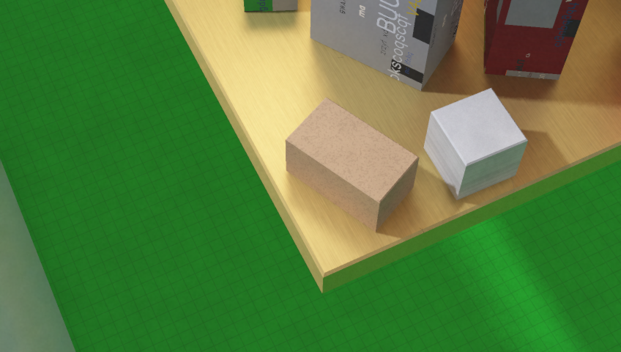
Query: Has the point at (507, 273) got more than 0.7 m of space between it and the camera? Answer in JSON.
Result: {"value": true}
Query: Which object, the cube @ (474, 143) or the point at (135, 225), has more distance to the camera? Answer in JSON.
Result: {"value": "point at (135, 225)"}
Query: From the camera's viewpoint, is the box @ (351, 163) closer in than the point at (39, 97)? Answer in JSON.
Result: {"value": true}
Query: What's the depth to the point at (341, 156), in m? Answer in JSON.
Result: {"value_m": 0.65}
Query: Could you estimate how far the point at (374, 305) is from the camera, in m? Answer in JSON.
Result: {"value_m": 1.52}
